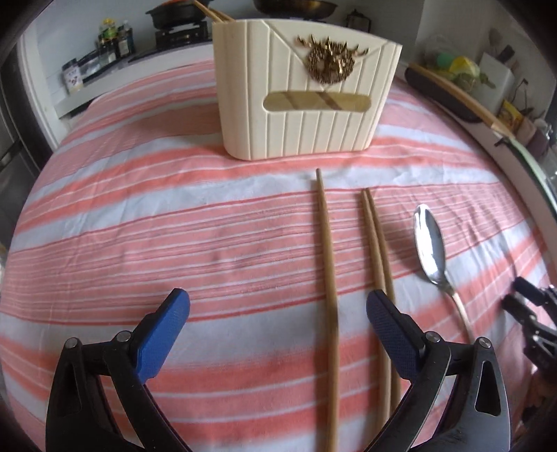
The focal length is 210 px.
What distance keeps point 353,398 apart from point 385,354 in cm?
3.3

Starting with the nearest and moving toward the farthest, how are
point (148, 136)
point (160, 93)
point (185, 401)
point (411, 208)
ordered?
1. point (185, 401)
2. point (411, 208)
3. point (148, 136)
4. point (160, 93)

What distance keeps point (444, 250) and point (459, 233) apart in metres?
0.05

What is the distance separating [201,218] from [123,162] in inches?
5.22

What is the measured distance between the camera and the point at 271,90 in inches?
5.20

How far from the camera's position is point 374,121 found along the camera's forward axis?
173 millimetres

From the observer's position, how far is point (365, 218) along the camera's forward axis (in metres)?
0.15

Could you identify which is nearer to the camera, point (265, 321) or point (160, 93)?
point (265, 321)

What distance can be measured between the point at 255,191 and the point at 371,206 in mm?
93

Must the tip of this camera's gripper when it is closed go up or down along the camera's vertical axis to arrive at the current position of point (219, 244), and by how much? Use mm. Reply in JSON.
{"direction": "up", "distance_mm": 26}

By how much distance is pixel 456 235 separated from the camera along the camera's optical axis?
0.507 feet

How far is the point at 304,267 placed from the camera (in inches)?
5.25

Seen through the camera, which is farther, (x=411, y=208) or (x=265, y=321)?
(x=411, y=208)

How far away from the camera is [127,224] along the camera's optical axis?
0.467ft

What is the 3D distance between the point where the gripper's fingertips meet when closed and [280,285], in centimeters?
0.5

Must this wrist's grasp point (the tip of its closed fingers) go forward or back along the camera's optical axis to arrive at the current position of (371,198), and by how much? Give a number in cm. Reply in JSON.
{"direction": "forward", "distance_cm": 3.3}

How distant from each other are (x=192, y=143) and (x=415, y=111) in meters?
0.39

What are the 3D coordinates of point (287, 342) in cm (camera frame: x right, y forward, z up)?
(0.6, 10.9, -6.3)

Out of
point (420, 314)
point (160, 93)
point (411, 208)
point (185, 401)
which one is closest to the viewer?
point (185, 401)

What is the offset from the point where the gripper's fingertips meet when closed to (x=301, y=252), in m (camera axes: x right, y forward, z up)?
(0.016, 0.008, 0.020)

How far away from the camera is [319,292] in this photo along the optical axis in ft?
0.41

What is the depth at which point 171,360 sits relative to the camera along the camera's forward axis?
0.10 m

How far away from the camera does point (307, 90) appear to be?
5.39 inches

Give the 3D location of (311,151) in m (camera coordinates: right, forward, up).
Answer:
(0.033, 0.190, 0.074)

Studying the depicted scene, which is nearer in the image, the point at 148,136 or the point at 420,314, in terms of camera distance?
the point at 420,314

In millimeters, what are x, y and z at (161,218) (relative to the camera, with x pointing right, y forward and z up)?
(-87, 147, 9)

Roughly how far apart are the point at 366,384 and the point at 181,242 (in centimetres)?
15.0
